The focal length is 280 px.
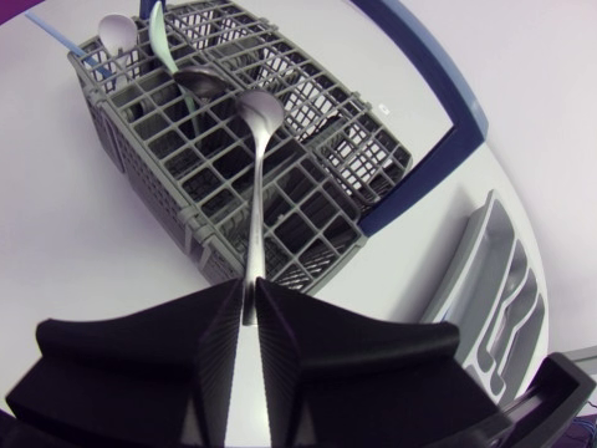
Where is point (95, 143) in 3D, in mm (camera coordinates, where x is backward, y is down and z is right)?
(-219, -79, -199)

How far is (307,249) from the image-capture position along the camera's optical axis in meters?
0.142

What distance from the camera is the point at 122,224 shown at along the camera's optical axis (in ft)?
0.691

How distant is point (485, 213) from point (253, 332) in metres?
0.339

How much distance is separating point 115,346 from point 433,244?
0.377 m

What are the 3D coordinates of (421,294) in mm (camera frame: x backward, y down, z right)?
(-314, 85, 151)

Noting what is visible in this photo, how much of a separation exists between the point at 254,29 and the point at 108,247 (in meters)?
0.220

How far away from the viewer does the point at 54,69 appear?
215mm

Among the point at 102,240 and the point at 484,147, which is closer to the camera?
the point at 102,240

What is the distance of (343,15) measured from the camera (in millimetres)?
484

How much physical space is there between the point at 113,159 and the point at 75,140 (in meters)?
0.064

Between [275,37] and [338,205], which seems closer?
[338,205]

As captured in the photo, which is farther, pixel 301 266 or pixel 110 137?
pixel 110 137

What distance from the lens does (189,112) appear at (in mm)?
143

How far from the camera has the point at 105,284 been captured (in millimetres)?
190

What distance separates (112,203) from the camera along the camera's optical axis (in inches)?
8.34

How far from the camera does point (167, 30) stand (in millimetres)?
149

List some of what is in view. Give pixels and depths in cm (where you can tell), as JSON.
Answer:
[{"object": "grey drawer organizer", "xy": [495, 286]}, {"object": "metal spoon", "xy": [256, 118], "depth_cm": 14.1}, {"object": "basket grid", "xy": [239, 162], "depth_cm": 14.2}]
